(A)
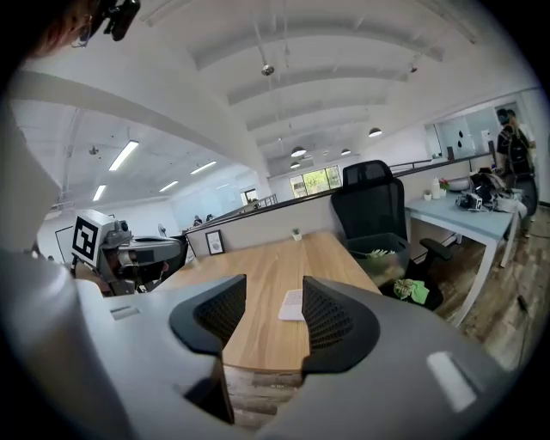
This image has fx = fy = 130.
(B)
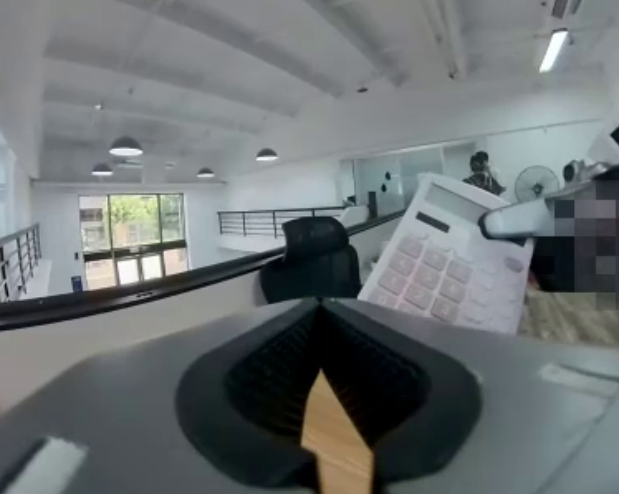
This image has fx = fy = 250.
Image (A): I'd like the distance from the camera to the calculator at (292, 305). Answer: 1.2 ft
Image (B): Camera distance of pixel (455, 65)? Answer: 10.2 ft
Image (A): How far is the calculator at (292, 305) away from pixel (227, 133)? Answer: 10.1 ft
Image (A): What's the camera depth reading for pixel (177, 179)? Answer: 15.7 ft
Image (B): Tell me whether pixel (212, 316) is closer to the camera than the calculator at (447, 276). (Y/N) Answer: N
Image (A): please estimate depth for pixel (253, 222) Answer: 3.2 ft
